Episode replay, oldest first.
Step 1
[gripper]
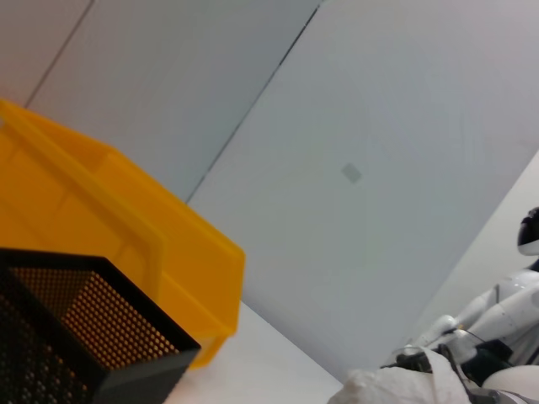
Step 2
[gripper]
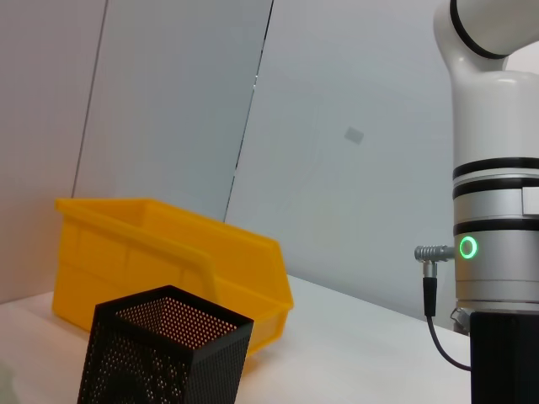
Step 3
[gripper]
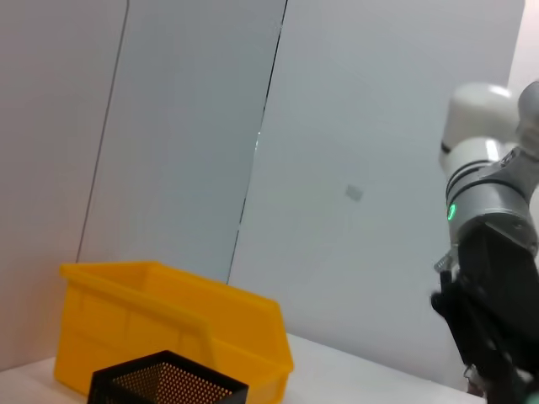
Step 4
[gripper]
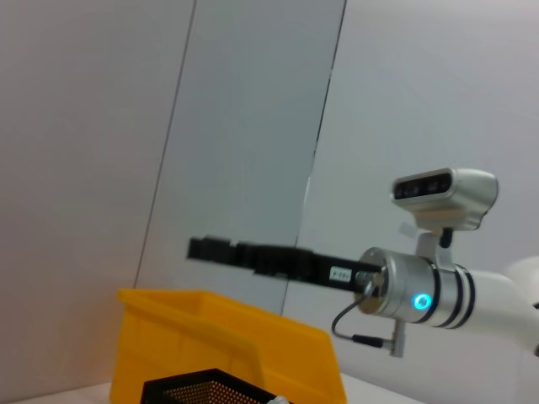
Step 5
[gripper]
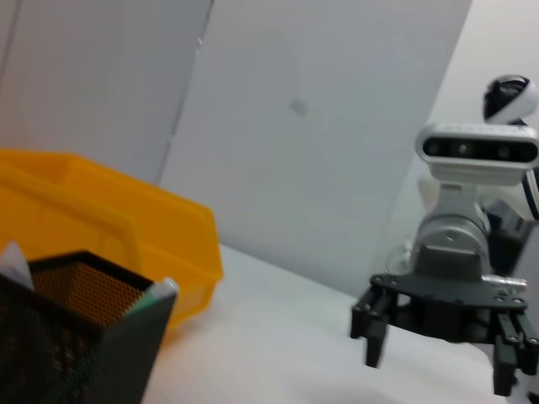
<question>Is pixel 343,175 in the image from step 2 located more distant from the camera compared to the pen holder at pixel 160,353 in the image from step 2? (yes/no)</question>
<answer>yes</answer>
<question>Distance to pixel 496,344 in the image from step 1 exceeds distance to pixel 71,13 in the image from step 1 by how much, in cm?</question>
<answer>140 cm</answer>
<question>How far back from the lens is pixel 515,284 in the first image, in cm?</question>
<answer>186 cm</answer>
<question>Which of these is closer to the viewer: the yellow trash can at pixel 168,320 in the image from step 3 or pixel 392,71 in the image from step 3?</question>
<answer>the yellow trash can at pixel 168,320 in the image from step 3</answer>
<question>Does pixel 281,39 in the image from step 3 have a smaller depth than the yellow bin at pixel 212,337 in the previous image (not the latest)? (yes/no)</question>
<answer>no</answer>
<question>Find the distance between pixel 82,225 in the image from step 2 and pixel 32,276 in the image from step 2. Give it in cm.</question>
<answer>12 cm</answer>
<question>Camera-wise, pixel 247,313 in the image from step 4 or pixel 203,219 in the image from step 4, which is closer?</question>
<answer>pixel 247,313 in the image from step 4</answer>
